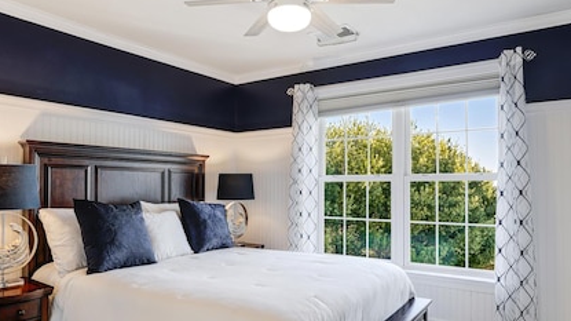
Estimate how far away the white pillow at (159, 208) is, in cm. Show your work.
Opposite edges: (141, 207), (179, 207)
Real span ≈ 32.6 cm
Span in the image = 179 - 141 = 38 px
Focal length ≈ 410 px
Depth = focal length × real span / span in the image = 410 × 32.6 / 38 = 351.7 cm
